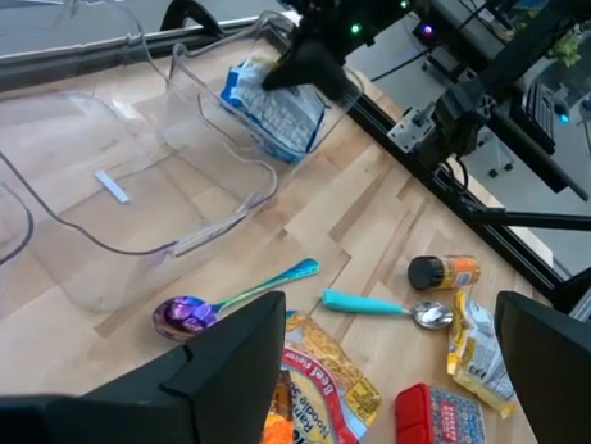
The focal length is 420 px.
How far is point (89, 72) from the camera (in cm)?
45.5
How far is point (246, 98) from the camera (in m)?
0.52
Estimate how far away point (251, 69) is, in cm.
51.3
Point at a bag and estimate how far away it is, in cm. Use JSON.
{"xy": [273, 114], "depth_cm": 54.0}
